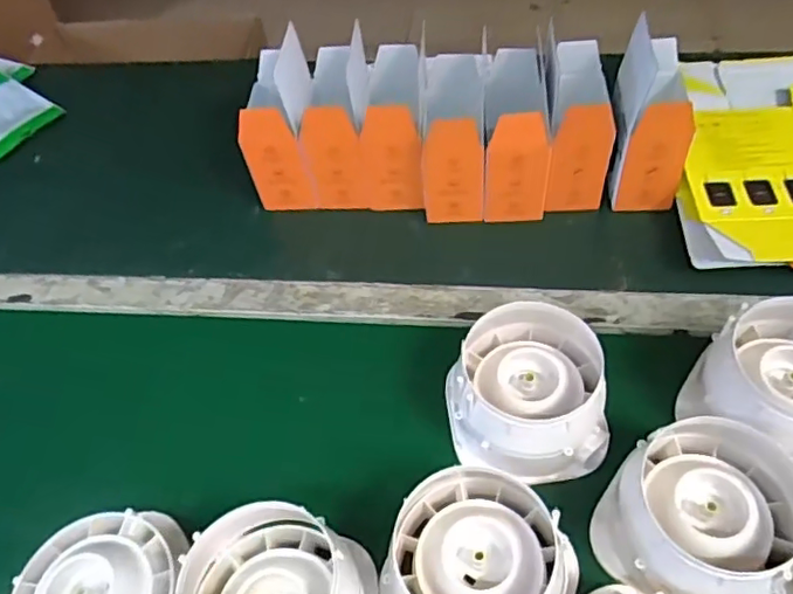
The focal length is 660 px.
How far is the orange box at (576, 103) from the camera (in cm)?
71.0
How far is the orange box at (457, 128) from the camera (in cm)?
72.3
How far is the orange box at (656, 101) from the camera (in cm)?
69.0
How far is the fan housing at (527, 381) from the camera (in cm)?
57.5
